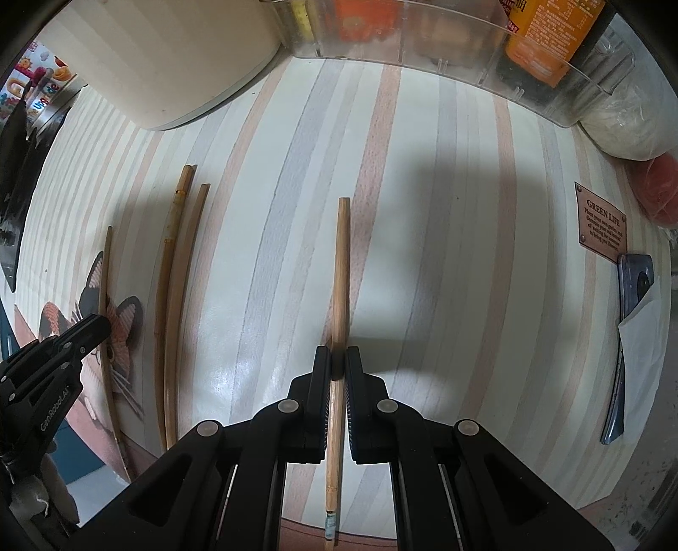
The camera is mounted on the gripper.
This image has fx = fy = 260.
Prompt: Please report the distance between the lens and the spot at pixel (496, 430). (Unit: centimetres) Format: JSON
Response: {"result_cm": 11.4}

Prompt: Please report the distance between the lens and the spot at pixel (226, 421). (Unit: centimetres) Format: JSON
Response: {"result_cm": 13.0}

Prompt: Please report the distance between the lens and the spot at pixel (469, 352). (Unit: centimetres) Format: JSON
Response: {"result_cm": 11.9}

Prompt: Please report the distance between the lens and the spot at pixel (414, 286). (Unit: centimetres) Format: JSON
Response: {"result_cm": 12.3}

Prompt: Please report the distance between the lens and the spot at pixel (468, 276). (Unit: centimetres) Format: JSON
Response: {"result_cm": 12.1}

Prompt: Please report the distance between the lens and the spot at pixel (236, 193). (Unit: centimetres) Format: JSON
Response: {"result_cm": 13.5}

